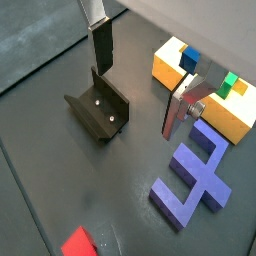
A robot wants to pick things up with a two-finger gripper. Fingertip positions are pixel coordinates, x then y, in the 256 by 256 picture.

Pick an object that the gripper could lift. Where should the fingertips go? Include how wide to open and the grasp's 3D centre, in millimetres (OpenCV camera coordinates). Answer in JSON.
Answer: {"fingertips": [[164, 224], [170, 188]], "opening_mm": 48, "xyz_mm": [74, 103, 272]}

